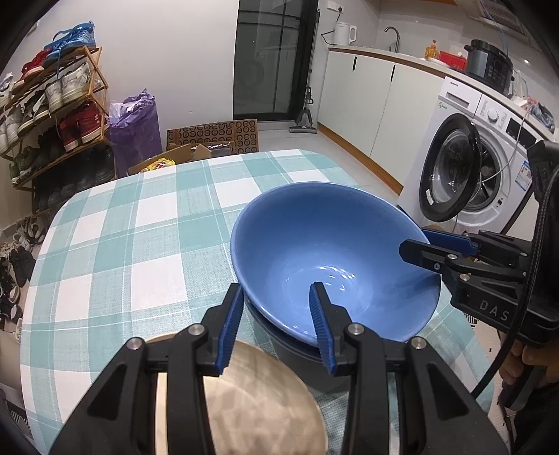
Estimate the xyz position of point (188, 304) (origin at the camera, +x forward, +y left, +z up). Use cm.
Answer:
(22.0, 10.2, -8.2)

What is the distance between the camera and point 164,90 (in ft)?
2.478

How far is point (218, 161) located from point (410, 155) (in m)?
1.147

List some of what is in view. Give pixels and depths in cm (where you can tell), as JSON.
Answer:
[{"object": "teal-and-white checked tablecloth", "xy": [115, 238], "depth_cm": 27.0}, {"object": "washing machine", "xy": [479, 164]}, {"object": "white kettle", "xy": [344, 34]}]

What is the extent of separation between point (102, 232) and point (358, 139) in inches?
64.70

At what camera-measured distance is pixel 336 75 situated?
140.0cm

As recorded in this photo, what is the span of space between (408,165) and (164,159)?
4.279ft

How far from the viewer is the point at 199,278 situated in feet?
0.806

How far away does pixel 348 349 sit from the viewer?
69 mm

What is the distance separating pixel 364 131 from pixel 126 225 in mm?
1564

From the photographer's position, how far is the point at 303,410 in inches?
5.24

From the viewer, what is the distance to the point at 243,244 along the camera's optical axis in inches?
6.24

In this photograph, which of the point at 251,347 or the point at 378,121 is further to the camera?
the point at 378,121

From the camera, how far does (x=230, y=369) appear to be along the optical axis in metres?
0.166

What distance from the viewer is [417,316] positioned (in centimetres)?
12.2

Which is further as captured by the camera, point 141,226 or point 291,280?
point 141,226

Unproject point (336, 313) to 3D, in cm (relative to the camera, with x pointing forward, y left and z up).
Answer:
(9.0, -2.6, -3.6)

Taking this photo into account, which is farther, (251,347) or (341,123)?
(341,123)
